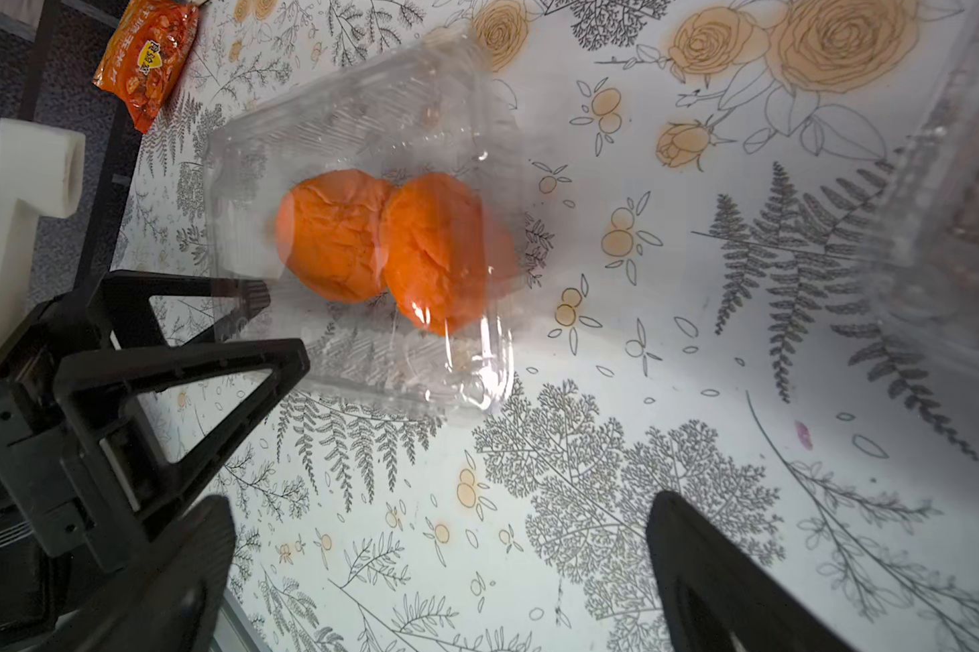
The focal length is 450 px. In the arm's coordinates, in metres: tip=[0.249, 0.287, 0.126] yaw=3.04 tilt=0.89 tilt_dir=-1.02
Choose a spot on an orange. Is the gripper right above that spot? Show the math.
Orange: at (328, 215)
Spot straight below the gripper: (605, 443)
Error right in the image ≈ -0.113 m
Error up in the image ≈ 0.097 m
Image right, in the arm's axes = (cos(yaw), sin(yaw)) = (cos(3.04), sin(3.04)) = (-0.995, 0.101)
Image up, in the arm's axes = (-sin(yaw), cos(yaw)) = (-0.101, -0.995)
Move = error right × image right + error up × image up = -0.113 × (-0.995, 0.101) + 0.097 × (-0.101, -0.995) = (0.103, -0.108) m
New position = tip + move = (0.249, 0.287) + (0.103, -0.108) = (0.352, 0.179) m
Distance to move = √(0.103² + (-0.108)²) = 0.149 m
Lined up (within 0.02 m)? 0.149 ≥ 0.02, so no
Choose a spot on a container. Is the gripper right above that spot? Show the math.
Container: at (404, 117)
Spot straight below the gripper: (605, 443)
Error right in the image ≈ -0.109 m
Error up in the image ≈ 0.168 m
Image right, in the arm's axes = (cos(yaw), sin(yaw)) = (cos(3.04), sin(3.04)) = (-0.995, 0.101)
Image up, in the arm's axes = (-sin(yaw), cos(yaw)) = (-0.101, -0.995)
Move = error right × image right + error up × image up = -0.109 × (-0.995, 0.101) + 0.168 × (-0.101, -0.995) = (0.091, -0.178) m
New position = tip + move = (0.249, 0.287) + (0.091, -0.178) = (0.340, 0.109) m
Distance to move = √(0.091² + (-0.178)²) = 0.200 m
Lined up (within 0.02 m)? 0.200 ≥ 0.02, so no
